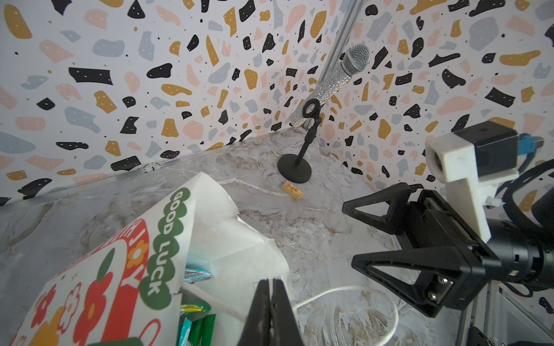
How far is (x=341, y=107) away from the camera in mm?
743

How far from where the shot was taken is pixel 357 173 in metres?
0.78

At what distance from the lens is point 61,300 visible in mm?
154

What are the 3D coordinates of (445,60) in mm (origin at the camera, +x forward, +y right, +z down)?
(516, 457, -305)

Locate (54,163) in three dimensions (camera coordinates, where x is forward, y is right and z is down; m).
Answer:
(0.370, -0.419, -0.036)

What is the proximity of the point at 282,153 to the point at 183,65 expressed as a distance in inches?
14.56

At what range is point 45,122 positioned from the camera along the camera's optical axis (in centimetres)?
32.5

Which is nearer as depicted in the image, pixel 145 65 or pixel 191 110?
pixel 145 65

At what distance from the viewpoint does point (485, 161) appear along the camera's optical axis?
145 mm

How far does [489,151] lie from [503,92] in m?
0.54

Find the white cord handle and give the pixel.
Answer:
[345, 289]

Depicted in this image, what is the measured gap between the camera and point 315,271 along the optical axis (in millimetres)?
434

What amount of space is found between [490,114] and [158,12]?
0.77 meters

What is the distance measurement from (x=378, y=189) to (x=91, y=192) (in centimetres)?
85.2

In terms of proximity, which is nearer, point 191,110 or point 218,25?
point 218,25

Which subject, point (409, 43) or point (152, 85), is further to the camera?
point (409, 43)

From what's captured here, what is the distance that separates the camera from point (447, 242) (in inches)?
6.68

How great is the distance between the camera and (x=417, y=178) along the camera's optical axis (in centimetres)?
64.1
